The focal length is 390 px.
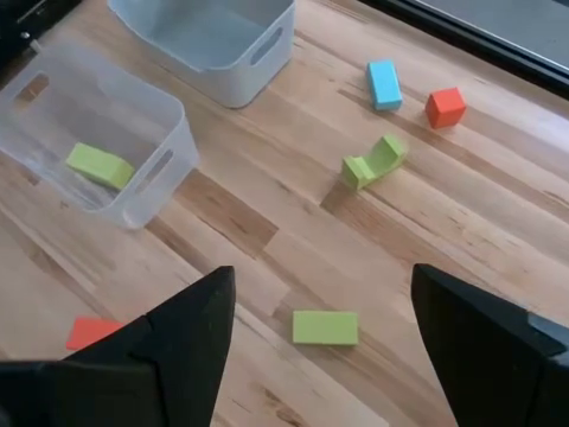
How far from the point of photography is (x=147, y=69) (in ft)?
1.678

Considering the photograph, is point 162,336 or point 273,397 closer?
point 162,336

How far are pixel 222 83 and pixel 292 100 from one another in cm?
9.3

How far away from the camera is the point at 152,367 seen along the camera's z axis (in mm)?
57

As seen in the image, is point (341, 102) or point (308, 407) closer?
point (308, 407)

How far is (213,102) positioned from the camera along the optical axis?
1.584 feet

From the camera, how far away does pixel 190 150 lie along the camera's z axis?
16.79 inches

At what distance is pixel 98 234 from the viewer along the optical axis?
1.425 ft

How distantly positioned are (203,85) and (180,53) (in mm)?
91

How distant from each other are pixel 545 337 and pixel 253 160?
401mm

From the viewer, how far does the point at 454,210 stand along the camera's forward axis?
40.5cm

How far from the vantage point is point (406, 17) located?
0.495 meters

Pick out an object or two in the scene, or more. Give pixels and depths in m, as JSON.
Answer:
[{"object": "green block", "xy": [326, 329], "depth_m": 0.361}]

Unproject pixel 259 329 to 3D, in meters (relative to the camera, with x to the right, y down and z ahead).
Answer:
(-0.025, 0.114, 0.381)

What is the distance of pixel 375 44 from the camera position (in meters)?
0.491

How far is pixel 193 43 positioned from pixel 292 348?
40.8cm

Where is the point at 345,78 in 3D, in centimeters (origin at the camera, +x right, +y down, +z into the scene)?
(7.6, -16.8, 47.7)

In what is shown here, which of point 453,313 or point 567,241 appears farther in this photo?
point 567,241
